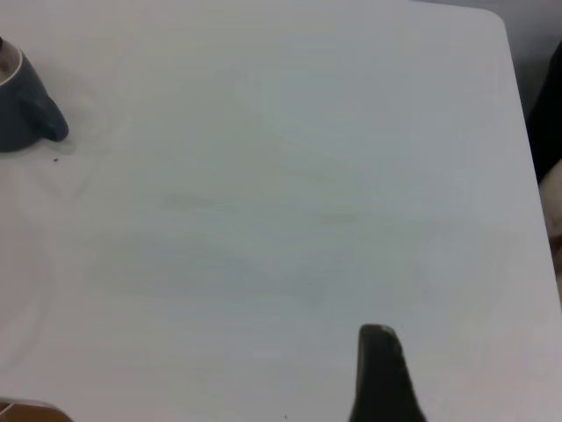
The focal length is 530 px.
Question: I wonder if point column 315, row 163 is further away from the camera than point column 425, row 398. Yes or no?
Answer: yes

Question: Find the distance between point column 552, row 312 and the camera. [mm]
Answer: 502 millimeters

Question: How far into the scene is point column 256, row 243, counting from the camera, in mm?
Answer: 523 millimeters

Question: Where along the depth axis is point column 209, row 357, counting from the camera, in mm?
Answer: 463 millimeters

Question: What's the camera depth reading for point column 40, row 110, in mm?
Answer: 521 millimeters

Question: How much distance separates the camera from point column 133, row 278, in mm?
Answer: 498 millimeters

